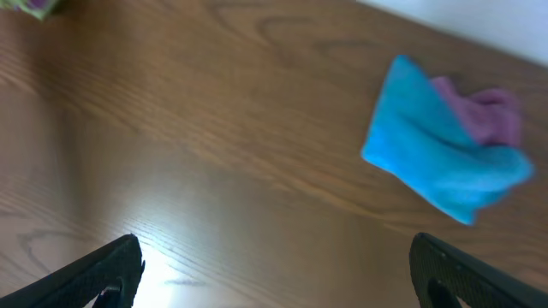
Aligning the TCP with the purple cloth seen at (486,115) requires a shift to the right.
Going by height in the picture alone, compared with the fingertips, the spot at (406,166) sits higher.
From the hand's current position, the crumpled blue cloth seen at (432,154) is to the right.
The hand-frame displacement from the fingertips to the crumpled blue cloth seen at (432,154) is 23.0 centimetres to the right, 9.6 centimetres down and 29.1 centimetres forward.
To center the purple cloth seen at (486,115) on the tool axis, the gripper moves 31.2 centimetres to the right and 4.6 centimetres down.
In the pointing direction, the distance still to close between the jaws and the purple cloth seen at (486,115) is 31.9 centimetres.
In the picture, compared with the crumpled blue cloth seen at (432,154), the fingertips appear lower.
